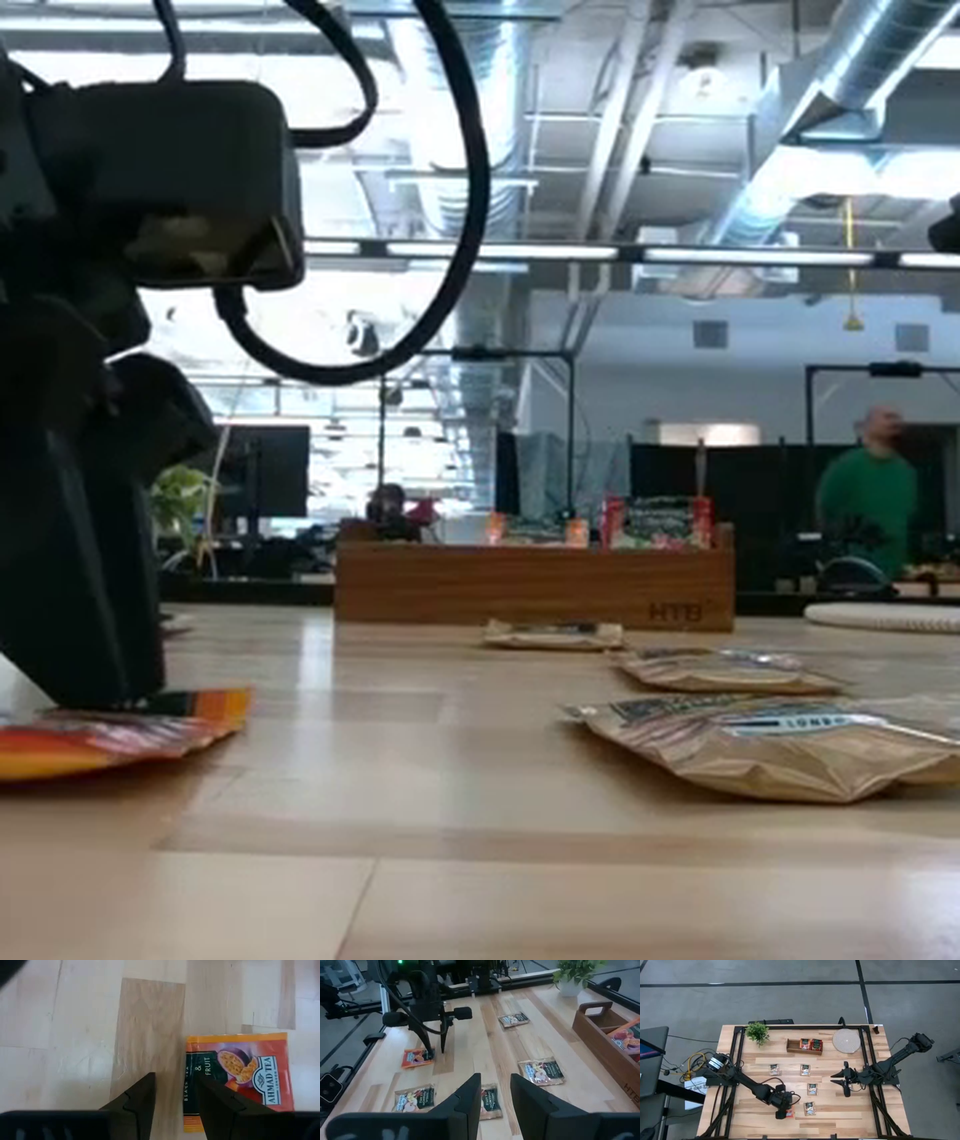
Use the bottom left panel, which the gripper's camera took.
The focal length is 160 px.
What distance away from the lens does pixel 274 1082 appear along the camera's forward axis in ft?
0.369

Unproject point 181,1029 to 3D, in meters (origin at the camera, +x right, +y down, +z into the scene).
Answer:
(0.014, -0.015, 0.112)

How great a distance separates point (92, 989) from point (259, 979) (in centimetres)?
12.2

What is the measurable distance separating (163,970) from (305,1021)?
11.4 centimetres

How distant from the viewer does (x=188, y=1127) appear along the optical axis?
0.105 m

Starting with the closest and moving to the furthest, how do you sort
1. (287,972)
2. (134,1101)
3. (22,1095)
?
(134,1101) → (22,1095) → (287,972)

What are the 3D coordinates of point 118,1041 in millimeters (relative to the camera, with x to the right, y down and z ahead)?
(-28, -7, 107)

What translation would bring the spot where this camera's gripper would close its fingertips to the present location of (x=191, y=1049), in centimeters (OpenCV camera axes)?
(1.1, -2.0, 0.0)

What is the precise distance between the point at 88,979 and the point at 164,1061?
7.5 cm

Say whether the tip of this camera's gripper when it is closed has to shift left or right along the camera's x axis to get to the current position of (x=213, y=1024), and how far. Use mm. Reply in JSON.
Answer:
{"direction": "right", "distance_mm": 27}

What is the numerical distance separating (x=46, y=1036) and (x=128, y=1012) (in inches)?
2.12

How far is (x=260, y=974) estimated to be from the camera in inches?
4.79

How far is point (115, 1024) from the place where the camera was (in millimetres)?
107

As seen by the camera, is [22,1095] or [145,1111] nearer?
[145,1111]

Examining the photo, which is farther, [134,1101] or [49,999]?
[49,999]

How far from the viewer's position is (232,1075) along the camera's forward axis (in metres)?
0.109

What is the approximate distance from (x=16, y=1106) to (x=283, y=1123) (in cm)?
13.1

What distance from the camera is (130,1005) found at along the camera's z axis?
0.109 m

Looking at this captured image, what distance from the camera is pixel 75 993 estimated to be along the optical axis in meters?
0.106

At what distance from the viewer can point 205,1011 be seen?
0.115m

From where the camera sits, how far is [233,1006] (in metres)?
0.117

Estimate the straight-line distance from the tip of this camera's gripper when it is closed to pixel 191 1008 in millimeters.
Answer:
51

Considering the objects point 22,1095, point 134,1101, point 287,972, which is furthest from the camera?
point 287,972

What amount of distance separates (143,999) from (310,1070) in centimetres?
13.4

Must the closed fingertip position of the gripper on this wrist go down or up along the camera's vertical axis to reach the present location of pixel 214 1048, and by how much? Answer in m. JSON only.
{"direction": "up", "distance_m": 0.021}

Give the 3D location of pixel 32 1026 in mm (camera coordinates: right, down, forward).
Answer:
(-82, -16, 102)
